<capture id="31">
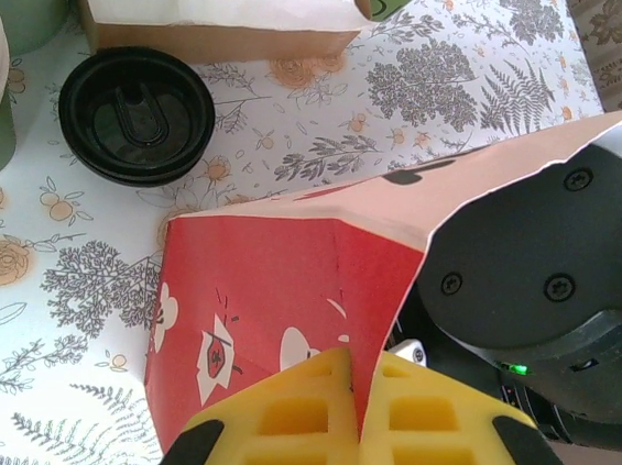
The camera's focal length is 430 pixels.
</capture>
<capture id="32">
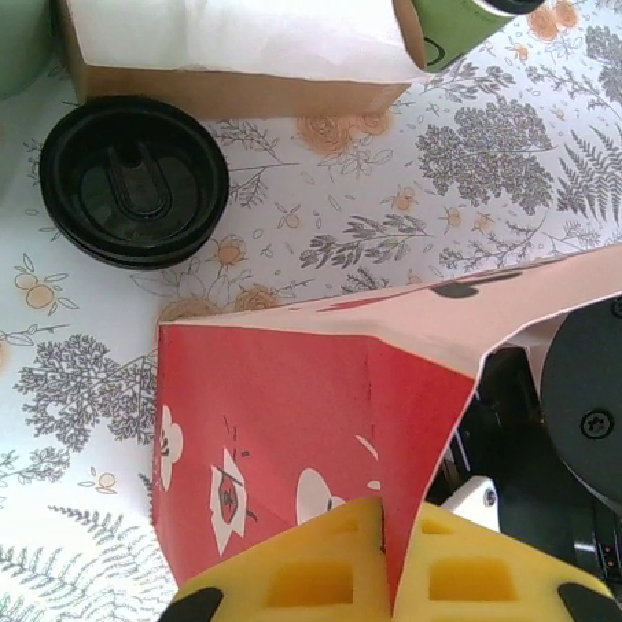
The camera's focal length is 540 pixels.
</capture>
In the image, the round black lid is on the left.
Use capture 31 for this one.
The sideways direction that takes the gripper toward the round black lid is left.
